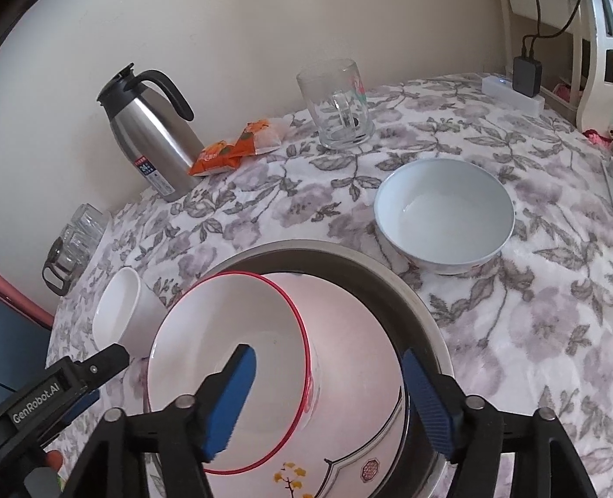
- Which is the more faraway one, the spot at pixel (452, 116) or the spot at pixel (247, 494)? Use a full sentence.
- Of the spot at pixel (452, 116) and the spot at pixel (247, 494), the camera is farther from the spot at pixel (452, 116).
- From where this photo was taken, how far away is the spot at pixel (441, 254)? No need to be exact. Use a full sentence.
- The spot at pixel (441, 254) sits 20 cm from the camera.
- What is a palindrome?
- A palindrome is a word or phrase that reads the same forwards and backwards, such as "level".
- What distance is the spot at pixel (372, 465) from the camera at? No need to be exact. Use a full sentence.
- The spot at pixel (372, 465) is at a depth of 11 cm.
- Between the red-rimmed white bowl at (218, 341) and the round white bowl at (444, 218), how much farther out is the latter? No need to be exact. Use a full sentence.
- The range offset of the round white bowl at (444, 218) beyond the red-rimmed white bowl at (218, 341) is 3 cm.
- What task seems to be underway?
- Handling dishes in a basin
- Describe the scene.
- A table with a grey floral covering holds a metal basin with a red-rimmed white bowl and a decorated plate inside it. Around the basin are a steel thermos, glass mugs, orange packets and other white dishes. A gripper with blue pads reaches in from the bottom of the view.
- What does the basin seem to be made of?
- Metal, probably stainless steel
